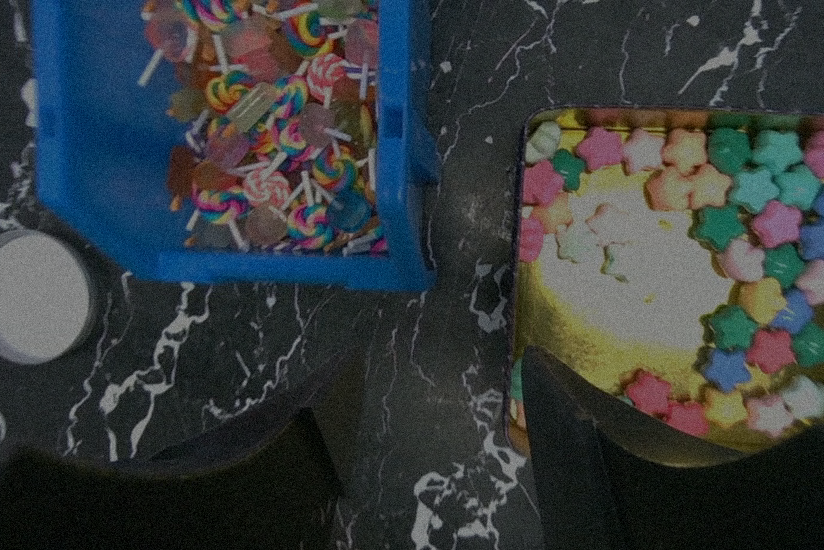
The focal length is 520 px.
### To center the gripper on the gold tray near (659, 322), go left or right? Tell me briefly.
Right, that's it.

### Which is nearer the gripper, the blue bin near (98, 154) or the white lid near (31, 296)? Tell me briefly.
That's the blue bin.

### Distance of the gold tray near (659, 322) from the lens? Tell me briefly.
It's roughly 0.286 meters from the lens.

